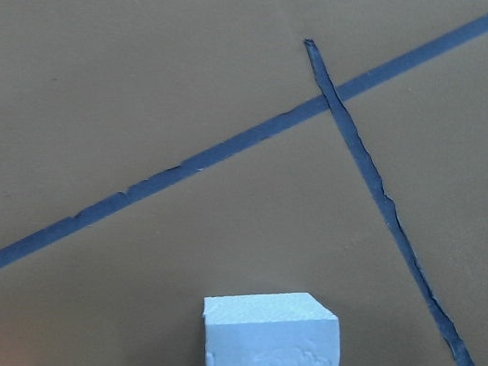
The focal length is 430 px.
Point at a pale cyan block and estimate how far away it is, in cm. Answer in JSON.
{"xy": [273, 344], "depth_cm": 18.9}
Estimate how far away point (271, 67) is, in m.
0.255
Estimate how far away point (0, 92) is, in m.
0.250
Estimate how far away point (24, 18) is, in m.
0.253
